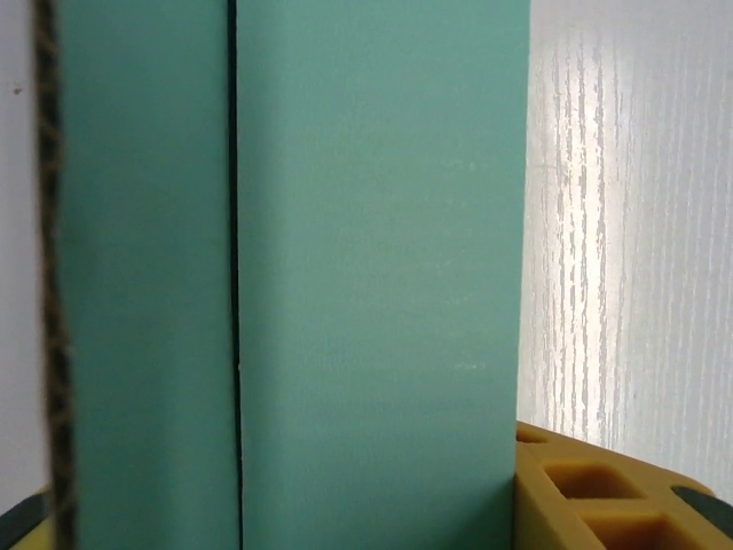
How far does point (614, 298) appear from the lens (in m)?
0.163

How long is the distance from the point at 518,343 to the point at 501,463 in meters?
0.018

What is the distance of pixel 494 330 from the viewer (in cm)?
6.3

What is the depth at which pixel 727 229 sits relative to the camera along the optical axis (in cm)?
16.3

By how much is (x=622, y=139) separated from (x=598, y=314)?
6.4cm

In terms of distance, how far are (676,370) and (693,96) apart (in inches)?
3.93

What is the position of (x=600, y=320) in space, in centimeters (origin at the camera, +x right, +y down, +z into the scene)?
(8.8, 1.7, 16.4)

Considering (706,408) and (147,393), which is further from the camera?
(706,408)

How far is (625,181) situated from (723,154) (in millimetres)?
37

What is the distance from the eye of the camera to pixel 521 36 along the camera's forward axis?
0.059 m

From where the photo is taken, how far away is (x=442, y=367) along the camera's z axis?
6.3 centimetres

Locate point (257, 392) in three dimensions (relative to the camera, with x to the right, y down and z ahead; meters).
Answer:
(-0.014, 0.016, 0.060)

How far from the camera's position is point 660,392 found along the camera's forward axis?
0.543 feet

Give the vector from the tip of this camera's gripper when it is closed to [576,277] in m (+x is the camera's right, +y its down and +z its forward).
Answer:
(0.076, -0.034, 0.069)

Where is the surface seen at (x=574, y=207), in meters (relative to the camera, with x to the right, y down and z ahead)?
(0.076, -0.024, 0.161)

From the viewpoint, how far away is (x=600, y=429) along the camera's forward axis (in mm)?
166

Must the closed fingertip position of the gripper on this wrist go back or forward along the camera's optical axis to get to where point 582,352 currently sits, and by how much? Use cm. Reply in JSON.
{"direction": "forward", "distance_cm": 7.1}

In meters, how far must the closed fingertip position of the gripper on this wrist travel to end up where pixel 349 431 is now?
0.034

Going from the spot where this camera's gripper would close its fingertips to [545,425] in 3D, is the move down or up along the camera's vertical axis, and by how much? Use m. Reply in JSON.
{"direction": "down", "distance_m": 0.021}

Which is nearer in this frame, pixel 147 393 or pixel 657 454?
pixel 147 393

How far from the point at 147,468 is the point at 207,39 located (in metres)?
0.055

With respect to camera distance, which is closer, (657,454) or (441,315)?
(441,315)

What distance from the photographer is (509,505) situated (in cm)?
6.6

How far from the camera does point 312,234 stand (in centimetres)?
5.9

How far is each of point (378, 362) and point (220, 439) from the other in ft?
0.079
